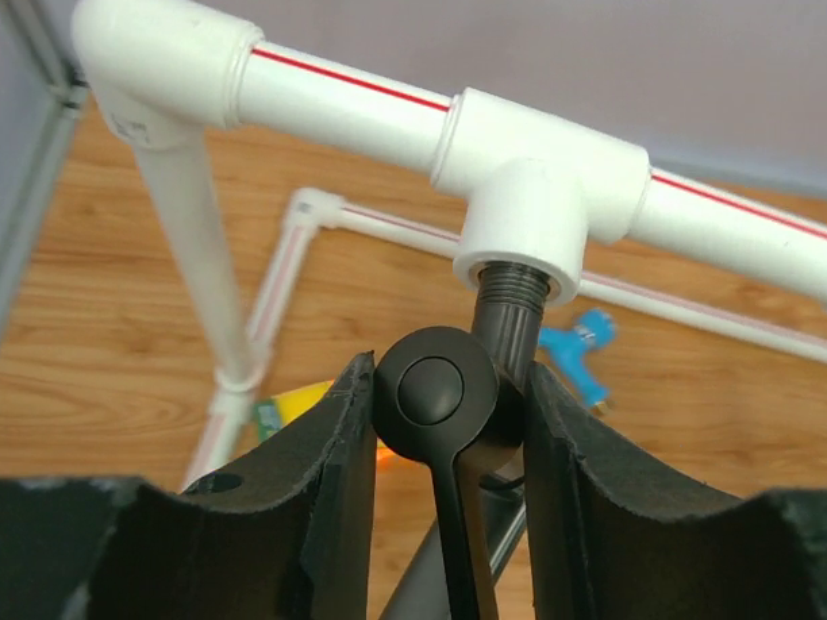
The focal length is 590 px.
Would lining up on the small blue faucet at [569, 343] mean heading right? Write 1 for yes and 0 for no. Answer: 1
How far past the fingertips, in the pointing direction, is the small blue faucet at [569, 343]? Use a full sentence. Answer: Projected onto the approach axis, the distance from the fingertips to the small blue faucet at [569, 343] comes to 25.1 cm.
